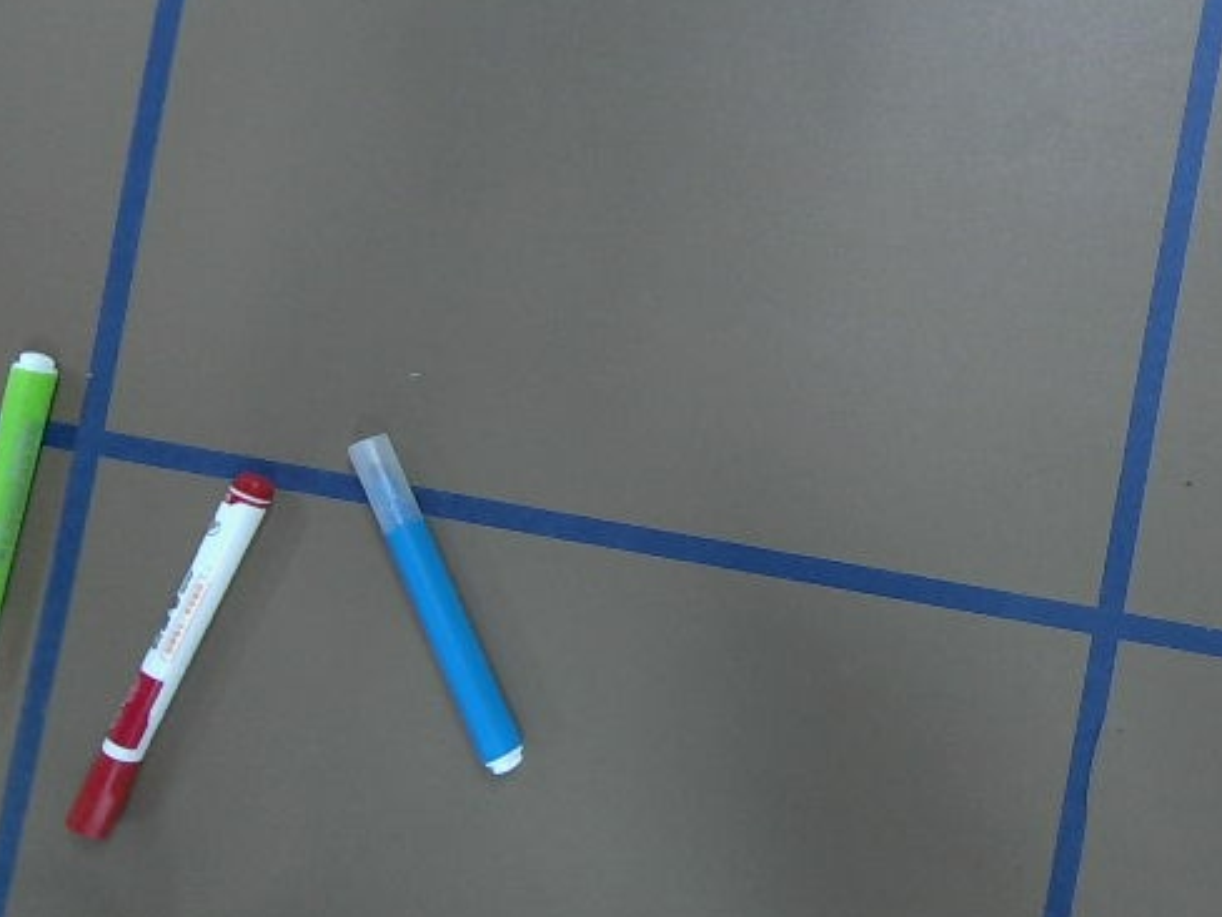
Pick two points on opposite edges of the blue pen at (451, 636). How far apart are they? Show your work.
Real span: about 13.4 cm
Edge pixels: (363, 439), (510, 768)
Span in the image = sqrt((510 - 363)^2 + (768 - 439)^2) = 360 px
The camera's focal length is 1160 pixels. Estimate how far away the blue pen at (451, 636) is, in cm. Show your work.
Depth = focal length * real span / span in the image = 1160 * 13.4 / 360 = 43.2 cm
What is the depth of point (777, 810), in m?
0.43
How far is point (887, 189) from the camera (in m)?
0.45
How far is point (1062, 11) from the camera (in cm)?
44.8
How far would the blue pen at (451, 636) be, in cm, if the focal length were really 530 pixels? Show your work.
Depth = focal length * real span / span in the image = 530 * 13.4 / 360 = 19.7 cm
